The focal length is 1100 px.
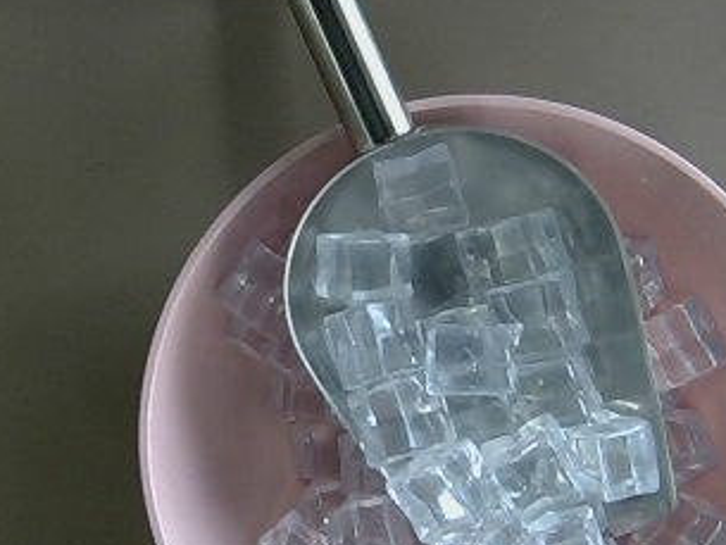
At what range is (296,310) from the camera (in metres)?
0.325

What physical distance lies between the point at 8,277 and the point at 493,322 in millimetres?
198

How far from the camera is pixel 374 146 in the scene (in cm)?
30.7

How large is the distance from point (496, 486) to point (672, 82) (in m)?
0.189

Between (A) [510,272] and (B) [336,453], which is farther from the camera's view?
(B) [336,453]

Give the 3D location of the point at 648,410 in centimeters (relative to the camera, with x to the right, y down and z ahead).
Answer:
(8.3, 4.0, 32.6)

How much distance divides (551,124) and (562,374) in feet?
0.244

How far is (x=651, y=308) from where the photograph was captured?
0.375 m

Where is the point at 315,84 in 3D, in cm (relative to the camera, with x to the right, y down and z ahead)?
(-1.9, -7.3, 43.0)

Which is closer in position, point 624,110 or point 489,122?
point 489,122

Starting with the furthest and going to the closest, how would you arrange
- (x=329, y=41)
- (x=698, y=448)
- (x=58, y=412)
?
(x=58, y=412) > (x=698, y=448) > (x=329, y=41)

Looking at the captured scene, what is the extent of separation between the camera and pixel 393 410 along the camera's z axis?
0.329 meters

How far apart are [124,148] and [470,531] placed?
20.2 centimetres

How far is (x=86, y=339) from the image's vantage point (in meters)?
0.418

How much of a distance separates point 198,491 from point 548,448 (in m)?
0.110

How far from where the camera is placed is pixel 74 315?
419 mm

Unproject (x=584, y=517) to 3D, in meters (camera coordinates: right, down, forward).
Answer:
(0.064, 0.071, 0.324)

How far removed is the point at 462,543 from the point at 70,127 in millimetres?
223

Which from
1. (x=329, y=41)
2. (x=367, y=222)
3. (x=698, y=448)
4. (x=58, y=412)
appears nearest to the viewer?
(x=329, y=41)

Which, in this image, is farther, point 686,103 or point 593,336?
point 686,103

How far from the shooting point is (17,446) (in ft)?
1.354

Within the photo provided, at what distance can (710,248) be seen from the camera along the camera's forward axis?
0.348m

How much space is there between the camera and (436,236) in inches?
13.24
